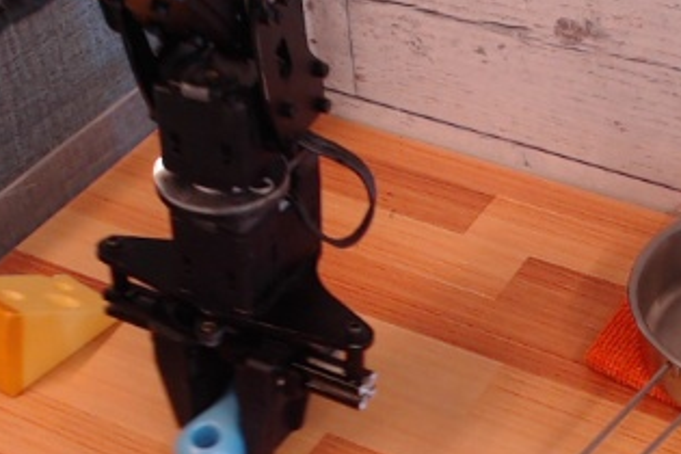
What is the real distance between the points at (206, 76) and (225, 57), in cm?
1.3
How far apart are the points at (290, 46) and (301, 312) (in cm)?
8.8
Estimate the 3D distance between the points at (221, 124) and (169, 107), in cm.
1.6
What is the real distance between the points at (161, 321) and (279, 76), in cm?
10.7
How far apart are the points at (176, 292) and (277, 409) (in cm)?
5.0
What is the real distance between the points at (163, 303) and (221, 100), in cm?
9.5
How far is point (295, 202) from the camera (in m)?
0.424
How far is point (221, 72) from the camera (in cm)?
37.8
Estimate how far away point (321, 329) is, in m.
0.419
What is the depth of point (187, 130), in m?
0.384
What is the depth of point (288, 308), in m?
0.426
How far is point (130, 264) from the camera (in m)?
0.436
